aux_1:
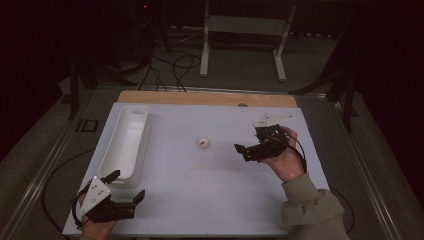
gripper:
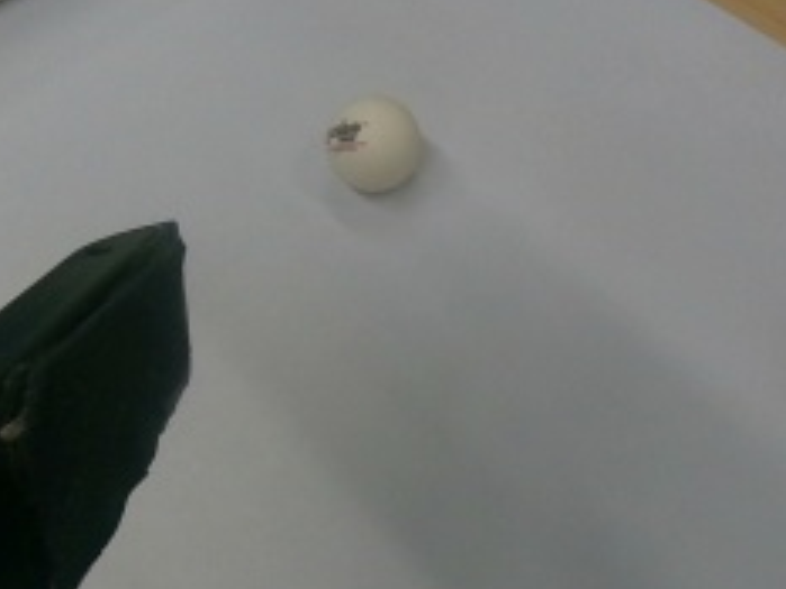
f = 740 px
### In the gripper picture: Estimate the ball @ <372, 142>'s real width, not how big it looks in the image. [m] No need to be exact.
around 0.04m

